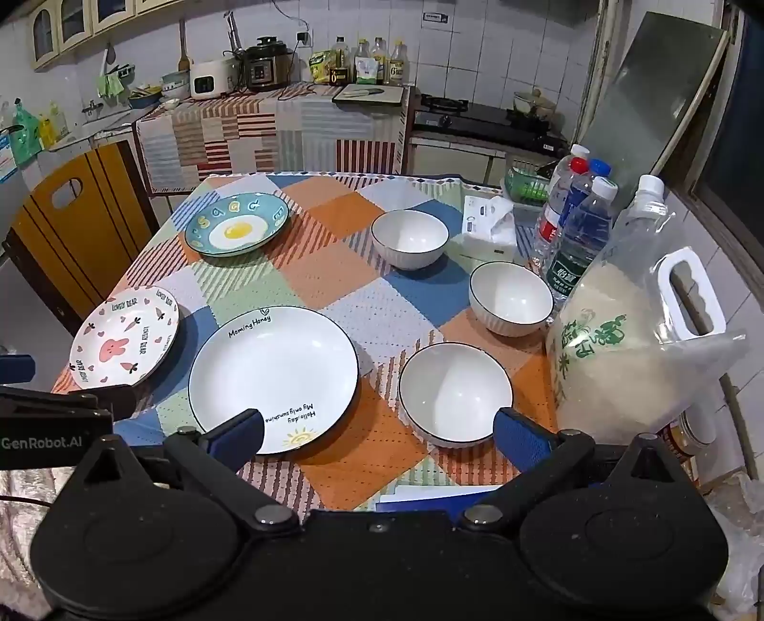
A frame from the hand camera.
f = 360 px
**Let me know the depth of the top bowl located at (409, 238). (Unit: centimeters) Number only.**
57.9

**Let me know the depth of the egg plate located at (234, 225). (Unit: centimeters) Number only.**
62.2

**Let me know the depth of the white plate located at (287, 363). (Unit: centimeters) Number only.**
42.8

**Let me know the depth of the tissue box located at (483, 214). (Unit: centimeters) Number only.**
57.4

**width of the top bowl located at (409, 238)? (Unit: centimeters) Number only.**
11.8

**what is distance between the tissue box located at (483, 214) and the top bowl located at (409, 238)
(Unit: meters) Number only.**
0.138

